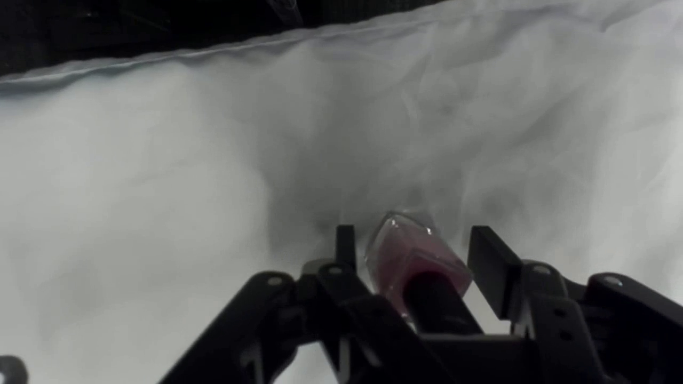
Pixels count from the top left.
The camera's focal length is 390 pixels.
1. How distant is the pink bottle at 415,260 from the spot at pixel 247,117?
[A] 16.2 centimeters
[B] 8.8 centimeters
[B]
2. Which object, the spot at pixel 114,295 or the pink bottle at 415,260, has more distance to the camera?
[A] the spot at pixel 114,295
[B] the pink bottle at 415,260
[A]
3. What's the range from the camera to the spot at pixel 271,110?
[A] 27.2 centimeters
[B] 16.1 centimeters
[B]
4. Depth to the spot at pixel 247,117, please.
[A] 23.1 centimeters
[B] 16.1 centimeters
[B]
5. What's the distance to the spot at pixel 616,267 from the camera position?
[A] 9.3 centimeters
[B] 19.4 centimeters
[B]
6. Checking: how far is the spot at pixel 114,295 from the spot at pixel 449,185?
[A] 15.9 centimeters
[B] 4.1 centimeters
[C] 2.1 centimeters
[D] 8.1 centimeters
[A]
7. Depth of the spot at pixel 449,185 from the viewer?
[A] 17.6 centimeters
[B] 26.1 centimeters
[A]
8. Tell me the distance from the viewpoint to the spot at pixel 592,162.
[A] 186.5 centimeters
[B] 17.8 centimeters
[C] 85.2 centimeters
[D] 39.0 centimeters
[B]
